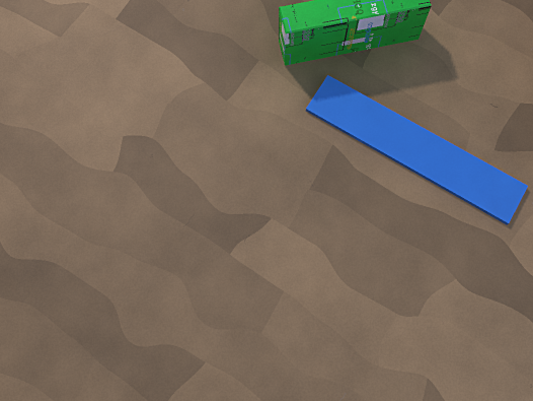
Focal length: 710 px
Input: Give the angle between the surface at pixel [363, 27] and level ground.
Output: 90 degrees.
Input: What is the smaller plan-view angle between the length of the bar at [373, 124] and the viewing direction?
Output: 55 degrees.
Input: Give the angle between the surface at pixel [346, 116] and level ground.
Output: 0 degrees.
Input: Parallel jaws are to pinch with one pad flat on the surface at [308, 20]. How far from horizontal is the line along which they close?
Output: 90 degrees.
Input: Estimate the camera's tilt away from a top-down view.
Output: 16 degrees.
